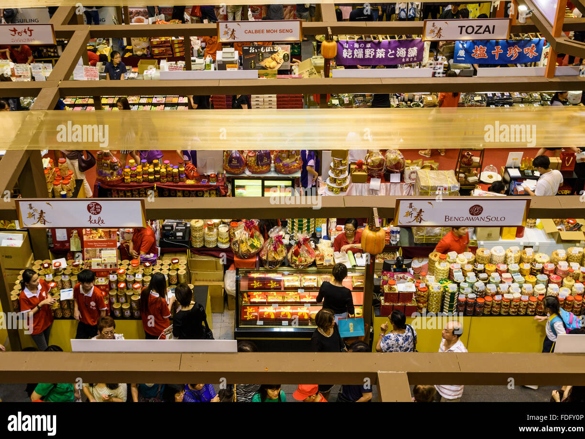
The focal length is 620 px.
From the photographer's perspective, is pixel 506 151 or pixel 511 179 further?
pixel 506 151

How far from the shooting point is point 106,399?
657 cm

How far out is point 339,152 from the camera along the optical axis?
9.39 metres

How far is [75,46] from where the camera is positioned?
9.00 m

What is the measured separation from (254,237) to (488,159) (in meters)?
5.89

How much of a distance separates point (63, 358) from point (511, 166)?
29.0ft

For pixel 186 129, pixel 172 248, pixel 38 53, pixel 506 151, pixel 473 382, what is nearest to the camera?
pixel 473 382

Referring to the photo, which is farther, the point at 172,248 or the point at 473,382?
the point at 172,248

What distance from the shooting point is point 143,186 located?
994 centimetres

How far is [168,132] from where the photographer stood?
7.30 m

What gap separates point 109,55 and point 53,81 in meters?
7.28

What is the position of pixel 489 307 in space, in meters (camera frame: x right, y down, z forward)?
(2.47, 1.10, 7.75)

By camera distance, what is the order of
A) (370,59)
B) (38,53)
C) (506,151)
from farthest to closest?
1. (38,53)
2. (506,151)
3. (370,59)

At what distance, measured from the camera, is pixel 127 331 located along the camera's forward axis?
7.96 m

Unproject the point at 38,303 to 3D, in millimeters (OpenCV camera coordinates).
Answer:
(-3063, 1008, 7485)

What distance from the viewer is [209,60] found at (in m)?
13.5

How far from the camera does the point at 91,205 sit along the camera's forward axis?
6014 mm

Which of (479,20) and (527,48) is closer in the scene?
(479,20)

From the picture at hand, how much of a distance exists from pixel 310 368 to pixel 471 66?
1122cm

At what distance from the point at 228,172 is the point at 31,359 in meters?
6.44

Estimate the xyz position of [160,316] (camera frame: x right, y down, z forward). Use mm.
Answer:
(-1609, 1179, 7571)

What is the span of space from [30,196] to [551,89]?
669 centimetres

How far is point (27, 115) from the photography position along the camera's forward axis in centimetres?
732
